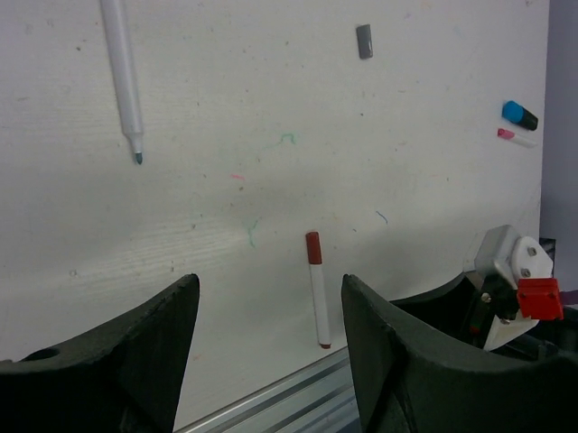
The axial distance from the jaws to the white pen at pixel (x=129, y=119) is 13.0 cm.
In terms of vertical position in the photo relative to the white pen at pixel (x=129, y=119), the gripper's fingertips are further down.
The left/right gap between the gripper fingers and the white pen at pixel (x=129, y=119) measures 10.4 cm left.
